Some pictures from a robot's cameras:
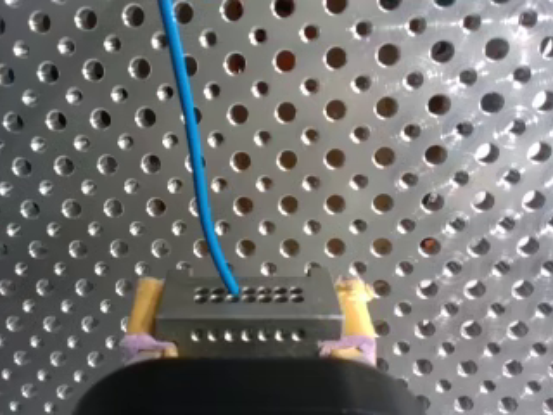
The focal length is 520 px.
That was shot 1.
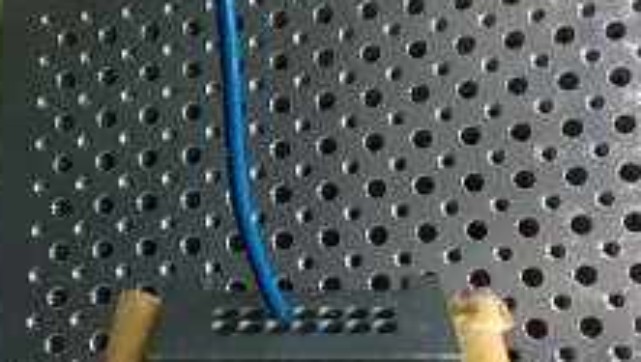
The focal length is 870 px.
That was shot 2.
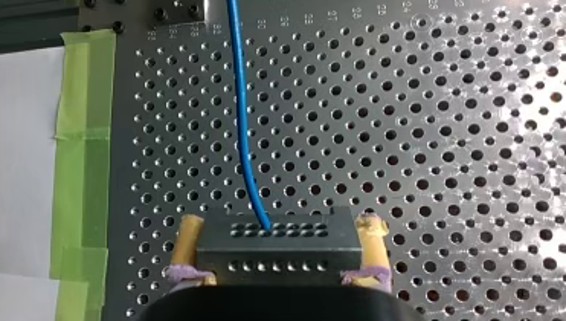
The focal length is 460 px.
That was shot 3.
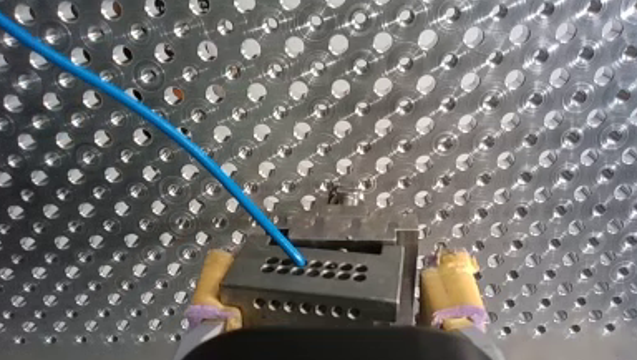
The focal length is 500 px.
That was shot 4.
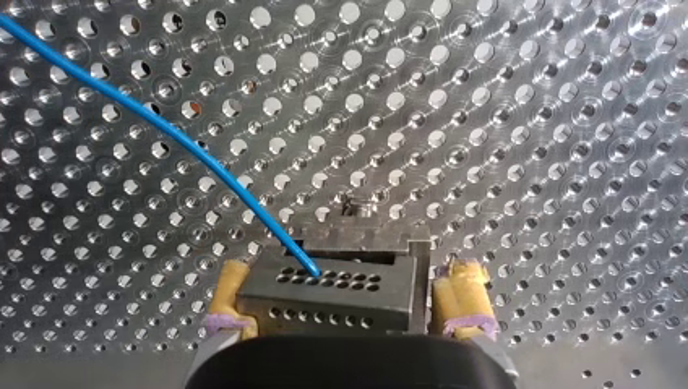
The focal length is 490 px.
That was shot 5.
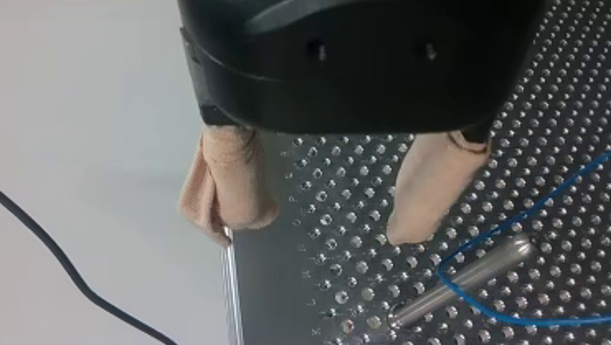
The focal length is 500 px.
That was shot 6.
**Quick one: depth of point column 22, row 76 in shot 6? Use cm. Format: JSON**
{"estimate_cm": 40.8}

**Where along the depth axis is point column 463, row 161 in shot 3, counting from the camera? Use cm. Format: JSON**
{"estimate_cm": 34.6}

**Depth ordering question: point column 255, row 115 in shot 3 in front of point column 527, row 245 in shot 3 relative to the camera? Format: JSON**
{"estimate": false}

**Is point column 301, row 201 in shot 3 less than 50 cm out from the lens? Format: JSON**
{"estimate": true}

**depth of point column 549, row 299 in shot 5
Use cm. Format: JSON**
{"estimate_cm": 28.5}

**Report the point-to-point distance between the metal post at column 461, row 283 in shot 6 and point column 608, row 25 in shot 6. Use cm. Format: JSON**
{"estimate_cm": 45.8}

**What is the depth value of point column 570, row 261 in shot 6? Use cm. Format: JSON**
{"estimate_cm": 40.9}

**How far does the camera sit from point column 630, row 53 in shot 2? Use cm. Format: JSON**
{"estimate_cm": 36.1}

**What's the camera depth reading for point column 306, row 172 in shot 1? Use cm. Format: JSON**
{"estimate_cm": 22.4}

